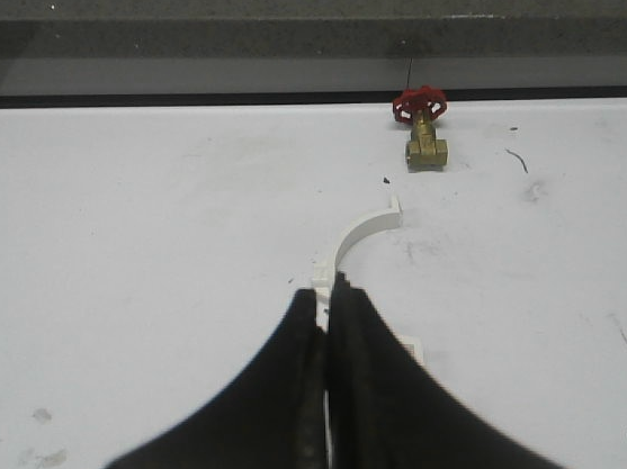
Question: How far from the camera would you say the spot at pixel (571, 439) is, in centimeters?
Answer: It's roughly 34.2 centimeters from the lens.

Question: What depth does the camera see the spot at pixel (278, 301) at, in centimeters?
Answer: Somewhere near 41.1 centimeters.

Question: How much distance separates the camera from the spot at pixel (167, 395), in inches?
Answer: About 14.5 inches from the camera.

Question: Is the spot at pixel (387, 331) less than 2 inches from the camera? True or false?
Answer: false

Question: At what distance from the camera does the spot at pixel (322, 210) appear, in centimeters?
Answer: Somewhere near 46.8 centimeters.

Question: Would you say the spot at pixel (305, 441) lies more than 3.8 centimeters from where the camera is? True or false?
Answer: true

